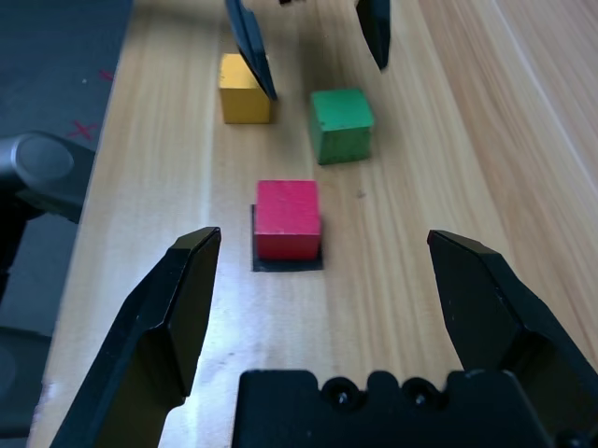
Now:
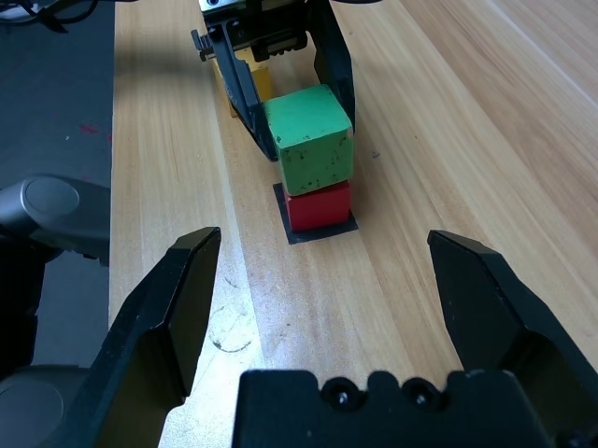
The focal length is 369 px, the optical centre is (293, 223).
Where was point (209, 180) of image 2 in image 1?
[190, 186]
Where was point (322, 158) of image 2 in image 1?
moved
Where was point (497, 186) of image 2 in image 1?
hidden
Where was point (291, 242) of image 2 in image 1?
[254, 269]
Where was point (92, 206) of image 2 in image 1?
[83, 174]
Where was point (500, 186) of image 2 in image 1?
hidden
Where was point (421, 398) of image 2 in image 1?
on the gripper
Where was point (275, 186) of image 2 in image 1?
[252, 206]
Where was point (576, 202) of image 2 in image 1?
[545, 288]
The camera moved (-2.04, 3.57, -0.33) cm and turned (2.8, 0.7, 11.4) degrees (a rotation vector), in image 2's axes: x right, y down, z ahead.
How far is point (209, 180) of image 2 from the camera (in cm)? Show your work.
Same point in image 1: (190, 186)
Lens distortion: small
Without the rotation = (190, 186) rotated by (-2.8, -0.7, -11.4) degrees = (182, 225)
Shift in y = 225 - 180 = 45 px
Pixels from centre = 225 - 223 = 2 px
Depth = (focal length * move down - pixels from centre * move ahead) / shift = (369 * 3.57 - 2 * (-0.33)) / 45 = (1317.33 - (-0.66)) / 45 = 1317.99 / 45 = 29.3 cm
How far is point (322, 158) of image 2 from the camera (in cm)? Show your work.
Same point in image 1: it moved, so can't triangulate
Depth by eye: about 20.5 cm
